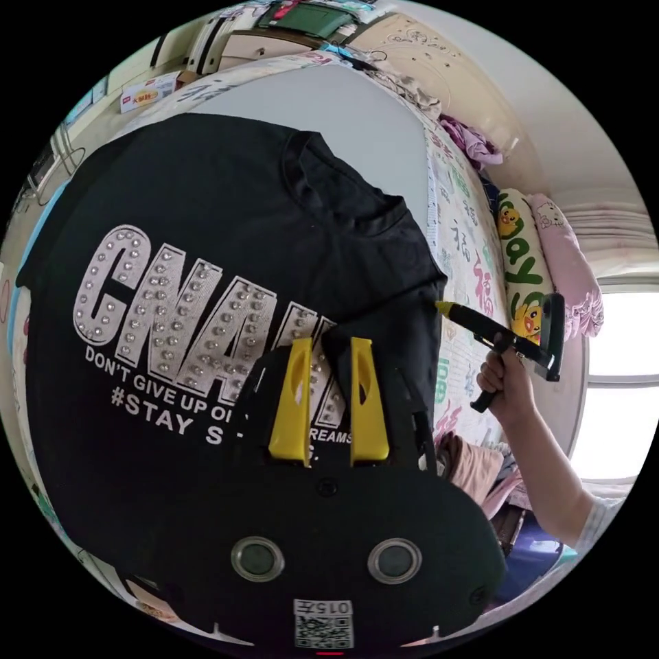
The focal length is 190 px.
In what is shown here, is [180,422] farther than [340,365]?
No

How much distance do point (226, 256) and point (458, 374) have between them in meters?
0.574

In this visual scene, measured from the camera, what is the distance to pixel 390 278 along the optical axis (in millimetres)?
308

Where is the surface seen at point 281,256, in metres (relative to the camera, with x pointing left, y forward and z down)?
(0.061, 0.218, -0.097)

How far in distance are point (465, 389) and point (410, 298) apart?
0.388 meters

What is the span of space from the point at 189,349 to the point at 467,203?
1.149 m

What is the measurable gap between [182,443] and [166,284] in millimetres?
169

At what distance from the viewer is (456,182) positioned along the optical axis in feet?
2.086

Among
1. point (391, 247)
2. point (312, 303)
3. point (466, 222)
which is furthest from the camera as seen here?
point (466, 222)

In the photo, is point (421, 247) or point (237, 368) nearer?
point (237, 368)

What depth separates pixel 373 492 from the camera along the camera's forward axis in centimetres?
4.5

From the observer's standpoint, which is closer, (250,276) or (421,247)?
(250,276)

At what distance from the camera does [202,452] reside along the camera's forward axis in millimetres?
163

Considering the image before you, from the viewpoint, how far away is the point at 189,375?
0.538 feet

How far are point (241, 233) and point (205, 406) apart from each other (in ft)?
0.647

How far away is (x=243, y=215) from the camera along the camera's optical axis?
192 millimetres

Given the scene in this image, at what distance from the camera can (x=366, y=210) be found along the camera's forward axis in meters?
0.286

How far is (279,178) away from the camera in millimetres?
208

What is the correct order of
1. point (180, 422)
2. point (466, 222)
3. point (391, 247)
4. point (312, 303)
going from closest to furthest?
point (180, 422) → point (312, 303) → point (391, 247) → point (466, 222)

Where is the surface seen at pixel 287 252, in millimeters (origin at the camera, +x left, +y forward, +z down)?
(55, 221, -104)

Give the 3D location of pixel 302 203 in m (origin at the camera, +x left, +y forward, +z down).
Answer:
(0.041, 0.226, -0.183)

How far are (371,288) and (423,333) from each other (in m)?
0.144

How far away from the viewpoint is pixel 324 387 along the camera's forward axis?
248 mm
